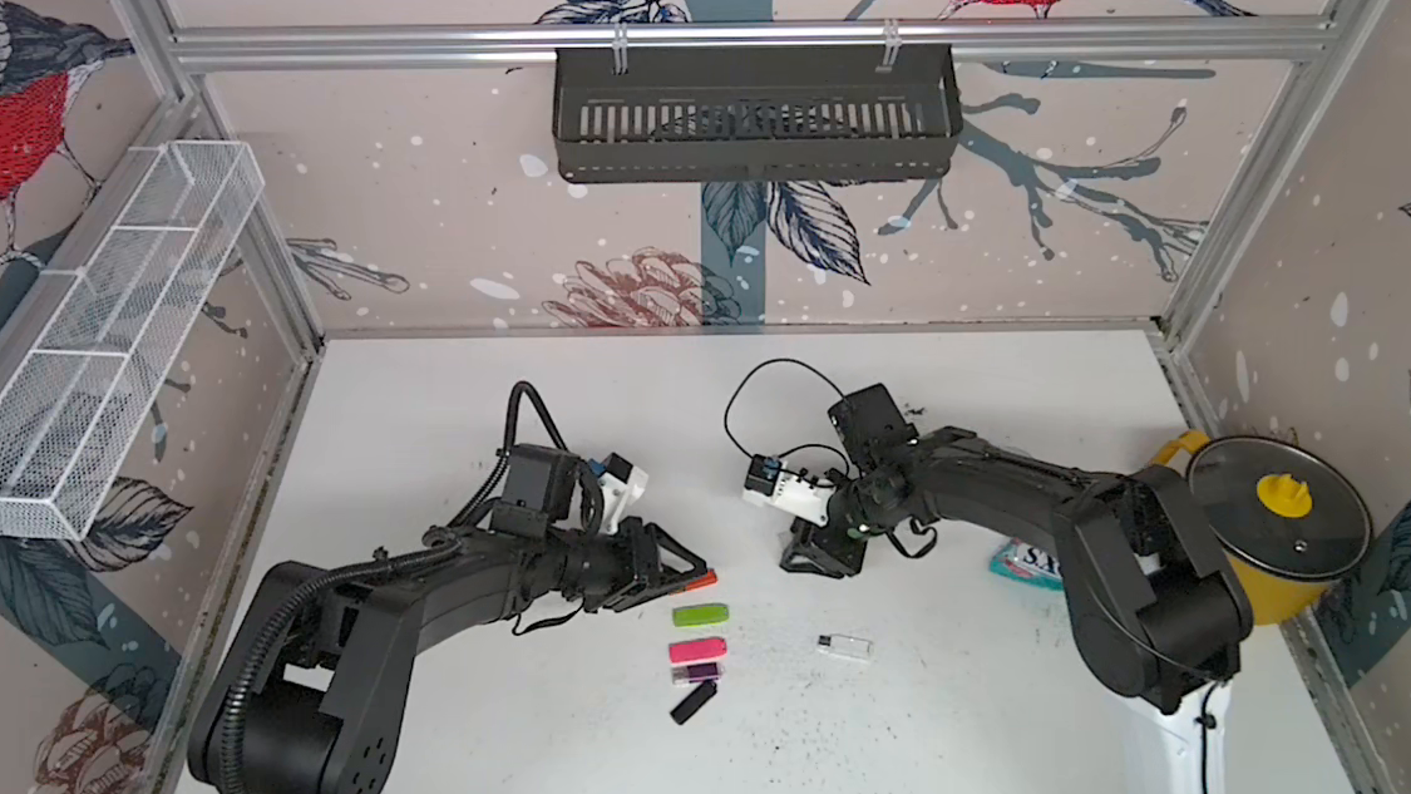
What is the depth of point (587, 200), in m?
1.129
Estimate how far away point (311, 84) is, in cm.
100.6
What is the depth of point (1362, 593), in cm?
92.5
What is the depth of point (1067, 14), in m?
0.958
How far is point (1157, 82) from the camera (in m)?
1.005
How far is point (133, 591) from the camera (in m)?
0.905
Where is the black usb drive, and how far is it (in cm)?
(690, 705), 90.0 cm
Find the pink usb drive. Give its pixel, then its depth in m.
(680, 651), 0.939 m
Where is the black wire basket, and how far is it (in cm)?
(622, 113), 96.0 cm
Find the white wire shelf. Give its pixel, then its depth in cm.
(33, 481), 70.0 cm
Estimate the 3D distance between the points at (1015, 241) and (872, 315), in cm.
20.6
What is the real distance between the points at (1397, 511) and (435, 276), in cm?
110.1
